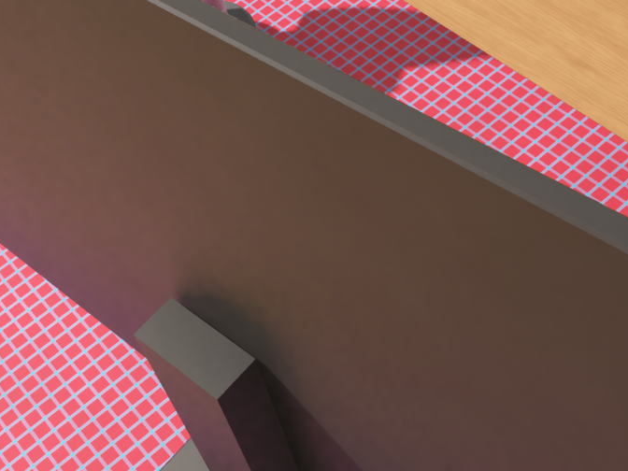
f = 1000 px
- Distance of pixel (76, 300) from camera < 1000 millimeters?
Options: No | Yes
- Yes
- I want to know how far pixel (346, 178) is from the camera.
Options: 509 millimeters | 263 millimeters
- 263 millimeters
- Compute the norm of the vector from pixel (587, 221) to pixel (83, 306).
Options: 2298 millimeters | 1057 millimeters | 487 millimeters
- 487 millimeters
- camera distance: pixel (587, 221) less than pixel (96, 160)?
Options: Yes | No
- Yes
- What depth does the camera see pixel (83, 306) at?
Options: 1154 millimeters | 644 millimeters
- 644 millimeters
- How much farther into the scene does pixel (15, 271) lie than pixel (200, 147)?
Options: 532 millimeters | 276 millimeters | 1025 millimeters | 143 millimeters
- 532 millimeters
- Calculate the distance from pixel (346, 178) to pixel (15, 271).
Options: 644 millimeters | 1294 millimeters
- 644 millimeters
